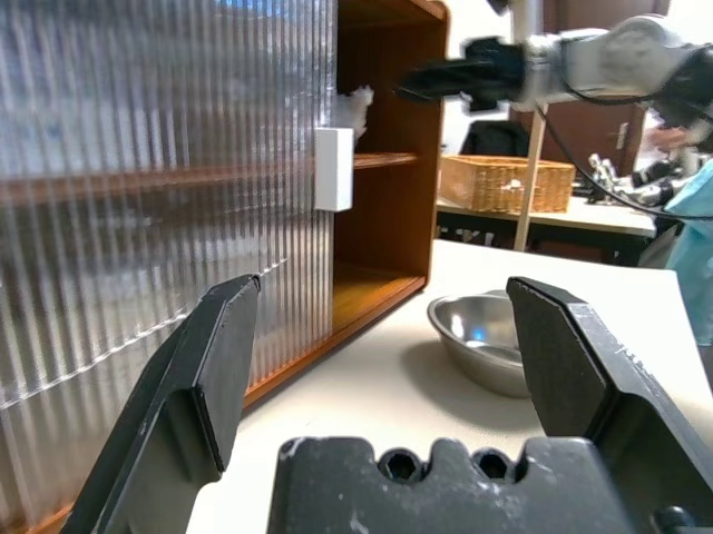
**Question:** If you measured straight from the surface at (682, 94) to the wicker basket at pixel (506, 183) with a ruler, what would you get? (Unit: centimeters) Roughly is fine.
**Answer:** 81

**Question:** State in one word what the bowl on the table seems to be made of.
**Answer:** Metal

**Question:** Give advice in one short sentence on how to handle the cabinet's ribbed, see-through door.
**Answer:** Grip it by its handle and move it slowly, without pressing on the ribbed panel.

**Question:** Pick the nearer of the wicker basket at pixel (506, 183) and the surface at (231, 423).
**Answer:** surface at (231, 423)

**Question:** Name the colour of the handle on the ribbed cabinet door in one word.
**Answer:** White

